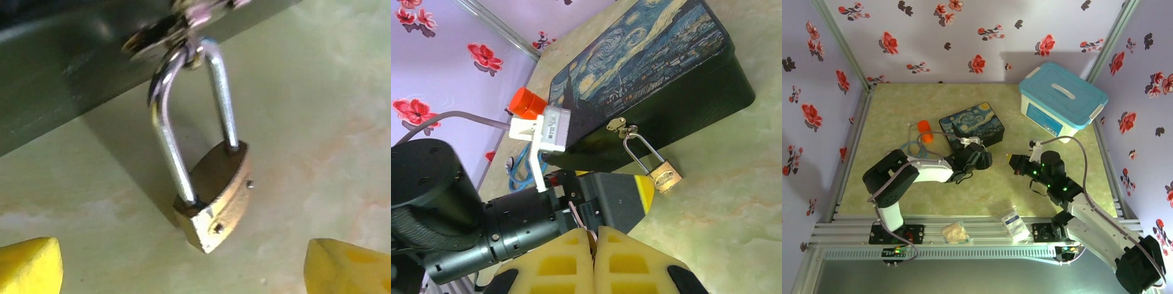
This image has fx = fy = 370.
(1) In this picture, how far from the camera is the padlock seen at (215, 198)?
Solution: In this image, the depth of the padlock seen at (215, 198) is roughly 10.5 cm.
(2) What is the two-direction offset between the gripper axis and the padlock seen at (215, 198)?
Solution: You point straight at the padlock seen at (215, 198) after moving 0.9 cm right and 0.2 cm up.
